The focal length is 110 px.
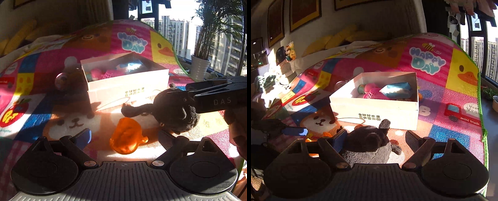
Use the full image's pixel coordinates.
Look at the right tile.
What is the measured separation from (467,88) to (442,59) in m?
0.143

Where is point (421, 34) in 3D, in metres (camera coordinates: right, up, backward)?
(0.220, 0.339, -0.454)

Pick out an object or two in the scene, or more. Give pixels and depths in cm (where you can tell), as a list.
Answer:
- pink net ball (373,93)
- blue pack (396,88): 26.6 cm

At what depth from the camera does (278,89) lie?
104.2 centimetres

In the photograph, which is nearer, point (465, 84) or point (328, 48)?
point (465, 84)

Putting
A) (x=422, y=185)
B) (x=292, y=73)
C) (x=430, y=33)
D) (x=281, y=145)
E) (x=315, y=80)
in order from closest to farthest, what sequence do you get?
(x=422, y=185)
(x=281, y=145)
(x=430, y=33)
(x=315, y=80)
(x=292, y=73)

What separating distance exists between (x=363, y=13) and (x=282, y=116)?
4.126 ft

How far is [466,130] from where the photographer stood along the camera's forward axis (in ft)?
0.650

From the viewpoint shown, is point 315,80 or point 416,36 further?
point 315,80

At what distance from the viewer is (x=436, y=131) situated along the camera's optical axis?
0.215 m

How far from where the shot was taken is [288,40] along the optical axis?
1256 millimetres

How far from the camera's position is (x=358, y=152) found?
0.343 ft

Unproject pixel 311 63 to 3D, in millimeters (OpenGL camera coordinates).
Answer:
(-765, 486, -1149)

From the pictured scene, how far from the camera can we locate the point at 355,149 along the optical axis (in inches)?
4.18

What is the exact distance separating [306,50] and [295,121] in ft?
4.383

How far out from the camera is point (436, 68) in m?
0.368

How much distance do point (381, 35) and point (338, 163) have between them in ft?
3.653

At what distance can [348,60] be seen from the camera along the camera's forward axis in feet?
1.587
